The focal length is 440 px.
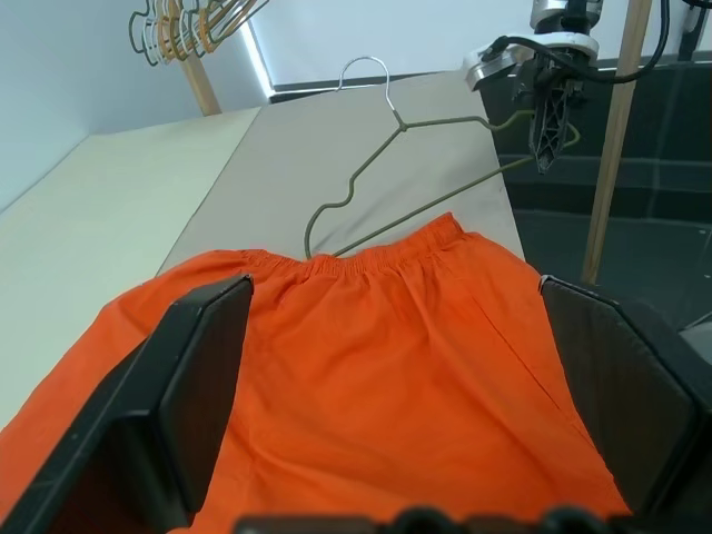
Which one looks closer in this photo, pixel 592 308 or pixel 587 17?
pixel 592 308

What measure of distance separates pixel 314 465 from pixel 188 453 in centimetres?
23.6

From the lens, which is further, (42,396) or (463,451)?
(42,396)

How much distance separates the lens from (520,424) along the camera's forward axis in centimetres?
26.5

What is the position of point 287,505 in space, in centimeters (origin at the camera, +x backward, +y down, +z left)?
(-26.8, 14.8, 4.1)

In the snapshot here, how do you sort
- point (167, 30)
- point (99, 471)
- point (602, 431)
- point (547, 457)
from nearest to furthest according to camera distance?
point (99, 471)
point (602, 431)
point (547, 457)
point (167, 30)

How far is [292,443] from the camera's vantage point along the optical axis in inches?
11.76

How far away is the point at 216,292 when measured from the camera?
8.7 centimetres

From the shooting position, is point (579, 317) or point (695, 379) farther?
point (579, 317)

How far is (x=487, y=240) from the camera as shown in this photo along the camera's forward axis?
38.7 cm

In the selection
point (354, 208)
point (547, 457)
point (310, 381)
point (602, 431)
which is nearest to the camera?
point (602, 431)

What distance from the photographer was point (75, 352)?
400 mm

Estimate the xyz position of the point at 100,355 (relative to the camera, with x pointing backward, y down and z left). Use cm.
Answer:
(-39.0, 8.1, 22.7)

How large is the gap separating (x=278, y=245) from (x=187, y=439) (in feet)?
1.420

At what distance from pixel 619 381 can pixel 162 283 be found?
1.376ft

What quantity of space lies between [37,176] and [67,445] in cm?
93.6

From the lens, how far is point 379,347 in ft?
1.099

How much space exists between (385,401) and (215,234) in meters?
0.334

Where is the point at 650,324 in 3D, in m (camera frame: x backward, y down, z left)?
(-0.073, 0.010, -0.050)

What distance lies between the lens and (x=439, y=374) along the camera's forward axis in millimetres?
308

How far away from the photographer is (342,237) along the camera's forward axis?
18.74 inches

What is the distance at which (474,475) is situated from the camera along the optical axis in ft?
0.833

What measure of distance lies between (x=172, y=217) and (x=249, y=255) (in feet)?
0.742
